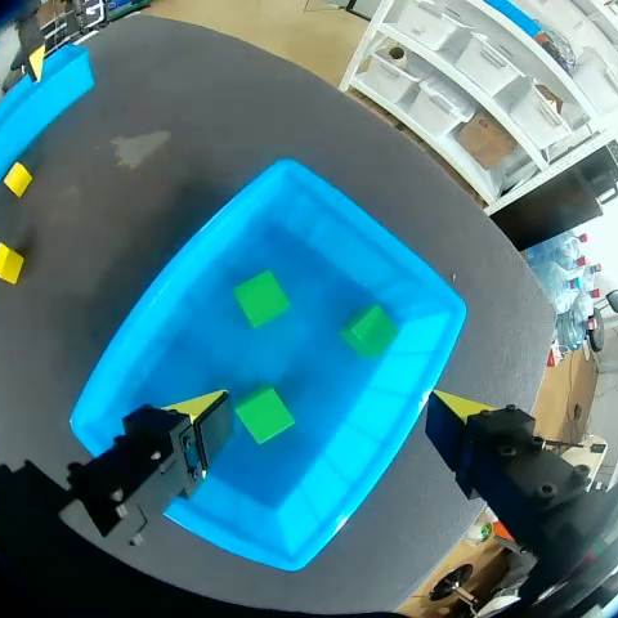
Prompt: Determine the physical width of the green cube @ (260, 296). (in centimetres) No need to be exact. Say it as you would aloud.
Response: Three centimetres

